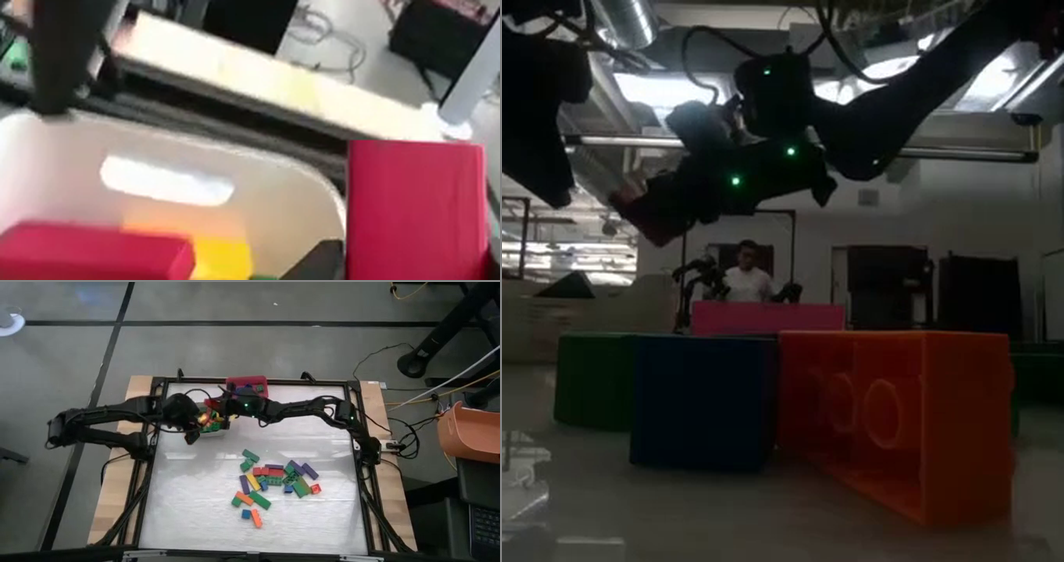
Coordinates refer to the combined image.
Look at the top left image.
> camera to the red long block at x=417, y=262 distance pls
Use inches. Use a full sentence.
Along the camera's viewing axis, the red long block at x=417, y=262 is 3.5 in out.
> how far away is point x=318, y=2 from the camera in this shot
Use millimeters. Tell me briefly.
In camera coordinates, point x=318, y=2 has a depth of 3531 mm.
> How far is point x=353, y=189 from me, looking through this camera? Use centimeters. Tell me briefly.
Along the camera's viewing axis, point x=353, y=189 is 9.6 cm out.
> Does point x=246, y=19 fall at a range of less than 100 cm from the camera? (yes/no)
No.
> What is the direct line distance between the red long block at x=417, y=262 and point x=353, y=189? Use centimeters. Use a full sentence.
The direct distance between the red long block at x=417, y=262 and point x=353, y=189 works out to 1.6 cm.
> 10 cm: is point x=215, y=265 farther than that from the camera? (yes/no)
Yes.
